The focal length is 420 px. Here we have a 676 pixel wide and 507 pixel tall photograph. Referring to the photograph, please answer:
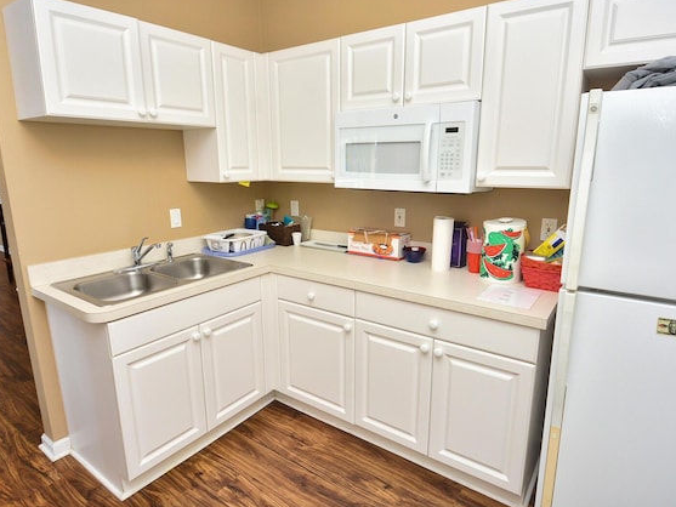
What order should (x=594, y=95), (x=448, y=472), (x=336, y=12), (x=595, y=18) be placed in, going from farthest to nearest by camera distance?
(x=336, y=12) → (x=448, y=472) → (x=595, y=18) → (x=594, y=95)

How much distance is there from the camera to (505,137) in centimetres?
184

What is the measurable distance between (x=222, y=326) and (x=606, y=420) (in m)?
1.68

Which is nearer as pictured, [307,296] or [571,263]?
[571,263]

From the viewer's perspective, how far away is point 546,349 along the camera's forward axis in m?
1.66

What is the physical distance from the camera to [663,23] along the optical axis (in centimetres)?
148

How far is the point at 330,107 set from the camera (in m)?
2.33

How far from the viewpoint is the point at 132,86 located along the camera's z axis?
1946mm

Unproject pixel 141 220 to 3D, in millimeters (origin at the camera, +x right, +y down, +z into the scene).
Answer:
(-1121, -191, 2372)

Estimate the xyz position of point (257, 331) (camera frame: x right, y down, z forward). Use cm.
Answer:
(-45, 44, 235)

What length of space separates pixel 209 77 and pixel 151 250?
1.03 m

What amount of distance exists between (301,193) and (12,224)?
5.44ft

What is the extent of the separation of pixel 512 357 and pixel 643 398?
0.42m

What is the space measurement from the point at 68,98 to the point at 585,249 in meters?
2.07

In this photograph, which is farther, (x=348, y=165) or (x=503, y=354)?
(x=348, y=165)

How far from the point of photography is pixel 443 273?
2118 mm

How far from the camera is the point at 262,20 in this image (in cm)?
293

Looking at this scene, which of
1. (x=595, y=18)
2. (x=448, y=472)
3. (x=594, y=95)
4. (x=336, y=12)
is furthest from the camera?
(x=336, y=12)

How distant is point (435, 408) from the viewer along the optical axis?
189cm

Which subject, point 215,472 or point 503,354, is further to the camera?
point 215,472

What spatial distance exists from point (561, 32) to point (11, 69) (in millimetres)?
2285

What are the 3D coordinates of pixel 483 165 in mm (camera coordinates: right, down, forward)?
(665, -403, 1908)

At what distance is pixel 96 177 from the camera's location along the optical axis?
7.04 feet
